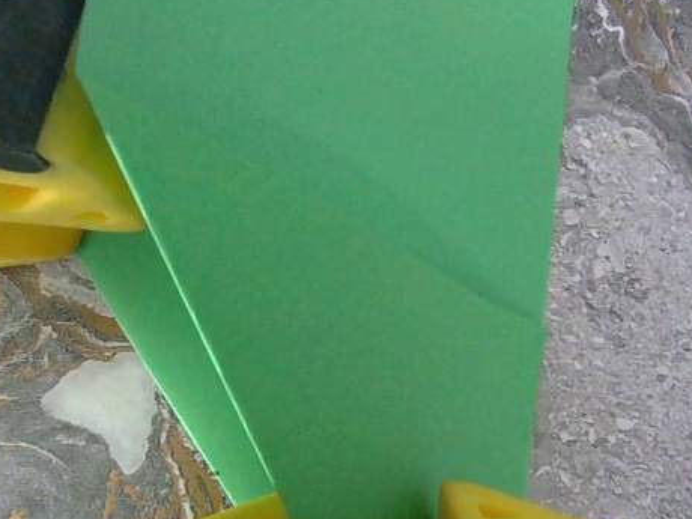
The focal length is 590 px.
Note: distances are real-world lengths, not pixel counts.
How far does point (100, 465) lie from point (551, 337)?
9.2 centimetres

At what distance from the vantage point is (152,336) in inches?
4.35

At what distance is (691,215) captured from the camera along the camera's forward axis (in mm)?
133

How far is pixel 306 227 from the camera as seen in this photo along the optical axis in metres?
0.082

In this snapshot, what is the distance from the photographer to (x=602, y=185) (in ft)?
0.435

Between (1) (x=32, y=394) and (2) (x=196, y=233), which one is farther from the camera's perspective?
(1) (x=32, y=394)

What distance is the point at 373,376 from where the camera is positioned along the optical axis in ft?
0.284

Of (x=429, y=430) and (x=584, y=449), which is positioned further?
(x=584, y=449)

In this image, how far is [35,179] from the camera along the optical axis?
6.9 centimetres

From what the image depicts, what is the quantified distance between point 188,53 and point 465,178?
48mm

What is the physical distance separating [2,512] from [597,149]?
141mm

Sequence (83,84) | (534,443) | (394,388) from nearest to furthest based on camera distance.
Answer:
(83,84), (394,388), (534,443)

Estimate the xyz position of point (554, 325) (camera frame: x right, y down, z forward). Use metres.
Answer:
(0.044, 0.014, 0.122)

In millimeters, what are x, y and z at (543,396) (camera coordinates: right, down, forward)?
(41, 28, 118)

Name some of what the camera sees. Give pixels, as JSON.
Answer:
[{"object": "paper sheet", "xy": [342, 202]}]

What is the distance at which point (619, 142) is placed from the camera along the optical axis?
136 millimetres

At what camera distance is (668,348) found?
0.407 ft
